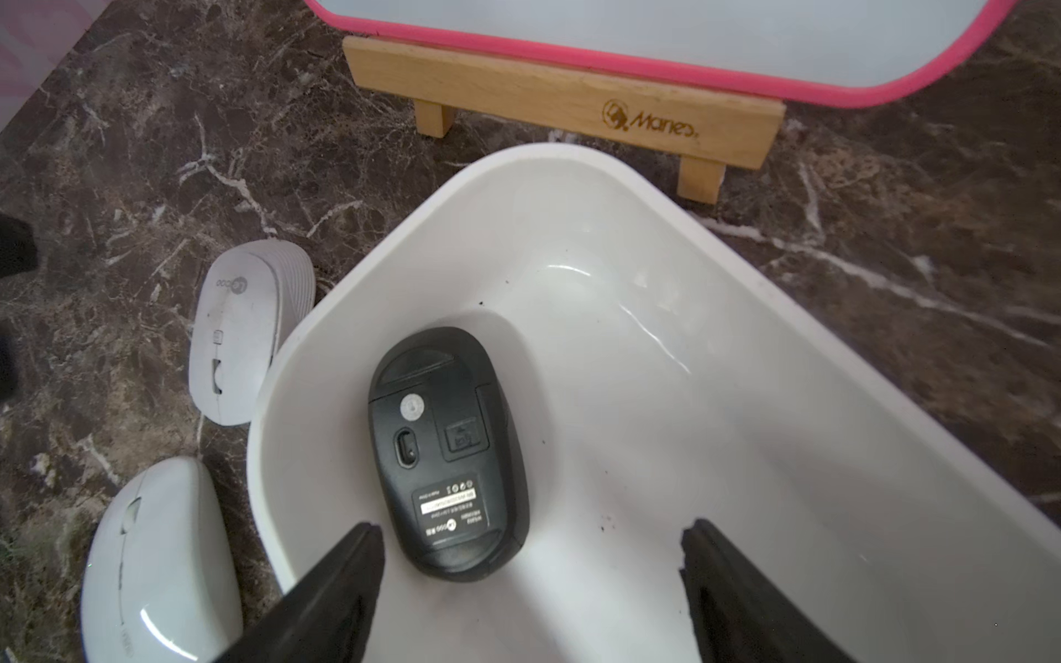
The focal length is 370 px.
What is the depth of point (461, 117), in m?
0.230
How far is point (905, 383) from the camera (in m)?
0.150
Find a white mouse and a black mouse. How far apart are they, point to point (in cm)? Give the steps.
White mouse: at (256, 298), depth: about 19.4 cm
Black mouse: at (440, 420), depth: about 15.3 cm
Gap across the image: about 11.8 cm
Depth gap = 19.4 - 15.3 = 4.1 cm
Straight-line distance = sqrt(gap across the image^2 + depth gap^2) = sqrt(11.8^2 + 4.1^2) = 12.5 cm
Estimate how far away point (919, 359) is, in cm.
15.1
